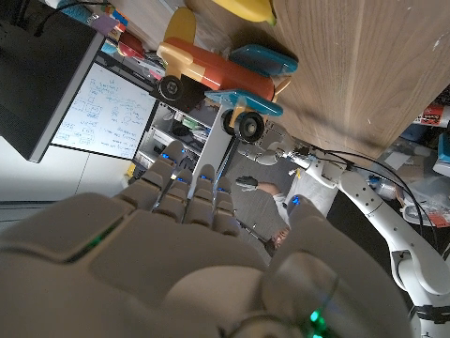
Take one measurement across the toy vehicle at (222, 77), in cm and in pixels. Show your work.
Actual size ≈ 25.0 cm
Edges: (158, 47), (276, 103)
Size in the image = √((276 − 158)² + (103 − 47)²) = 131 px
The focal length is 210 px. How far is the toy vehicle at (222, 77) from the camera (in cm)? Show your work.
Distance from the camera = focal length × actual size / size in the image = 210 × 25.0 / 131 = 40.1 cm
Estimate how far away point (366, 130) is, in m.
0.515
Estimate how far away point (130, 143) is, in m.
2.300
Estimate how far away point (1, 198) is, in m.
1.843
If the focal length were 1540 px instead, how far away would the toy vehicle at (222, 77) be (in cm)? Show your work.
Distance from the camera = focal length × actual size / size in the image = 1540 × 25.0 / 131 = 293.9 cm
